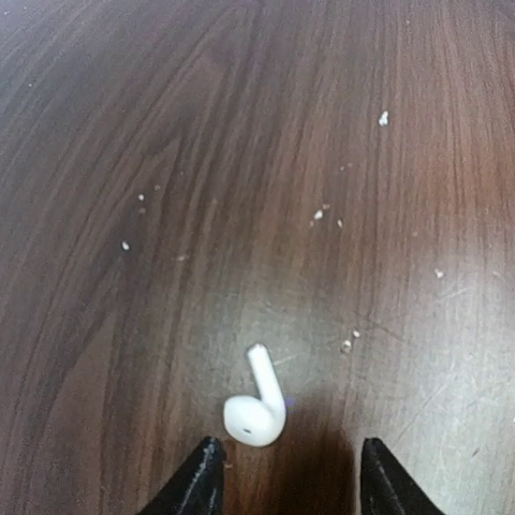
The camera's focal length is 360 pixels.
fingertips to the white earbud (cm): 1.8
